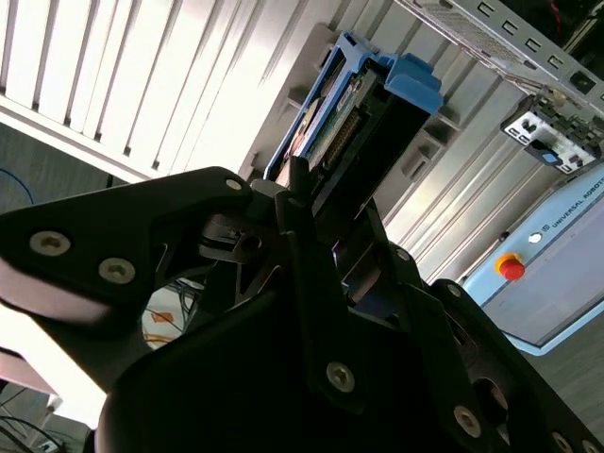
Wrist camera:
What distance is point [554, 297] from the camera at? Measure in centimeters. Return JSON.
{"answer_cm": 55.9}
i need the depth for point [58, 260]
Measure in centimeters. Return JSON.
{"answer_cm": 6.6}
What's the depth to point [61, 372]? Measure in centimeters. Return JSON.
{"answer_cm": 6.7}
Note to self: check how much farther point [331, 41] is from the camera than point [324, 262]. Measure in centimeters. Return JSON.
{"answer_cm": 31.5}
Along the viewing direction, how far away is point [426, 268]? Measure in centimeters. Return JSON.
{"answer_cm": 57.1}
